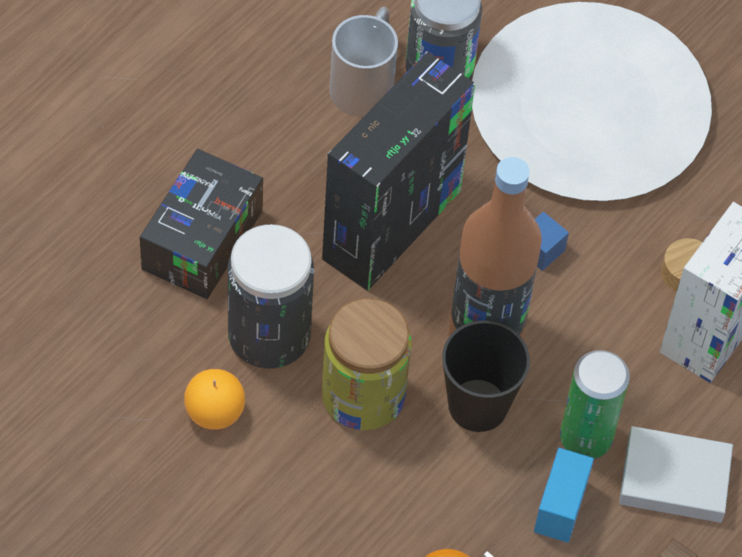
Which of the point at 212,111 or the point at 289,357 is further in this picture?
the point at 212,111

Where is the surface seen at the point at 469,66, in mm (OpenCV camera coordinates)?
(105, -226, 2732)

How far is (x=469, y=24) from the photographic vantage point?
266.7cm

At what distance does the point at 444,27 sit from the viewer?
8.704ft

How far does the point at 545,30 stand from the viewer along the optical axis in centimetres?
279.2

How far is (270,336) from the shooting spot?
2.51 metres

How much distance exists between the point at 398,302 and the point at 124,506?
14.07 inches

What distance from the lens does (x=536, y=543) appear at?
8.162ft

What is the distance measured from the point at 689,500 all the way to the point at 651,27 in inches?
22.64

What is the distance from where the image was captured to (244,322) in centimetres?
250.4

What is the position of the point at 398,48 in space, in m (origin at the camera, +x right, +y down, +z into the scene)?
(0.030, -0.249, 2.785)

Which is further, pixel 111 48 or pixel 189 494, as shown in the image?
pixel 111 48

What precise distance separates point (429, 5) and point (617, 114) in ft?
0.81

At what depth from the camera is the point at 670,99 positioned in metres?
2.76

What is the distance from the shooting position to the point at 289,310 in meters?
2.48

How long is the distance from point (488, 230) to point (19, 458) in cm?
51.6

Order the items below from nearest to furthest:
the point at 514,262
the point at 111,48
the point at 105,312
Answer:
the point at 514,262
the point at 105,312
the point at 111,48
